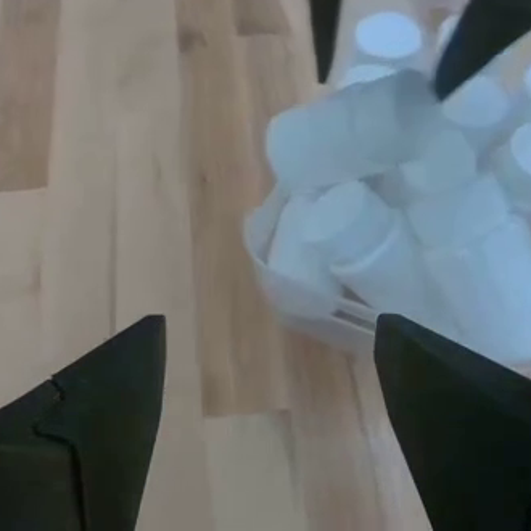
From this photo, how wide is the white cap seen at (351, 219) (centimetres)? Answer in a sentence.
=> The width across the white cap seen at (351, 219) works out to 3 cm.
How much distance separates the camera from the bottle seen at (483, 256) (centimetres)? Answer in a sentence.
=> Along the camera's viewing axis, the bottle seen at (483, 256) is 20 cm out.
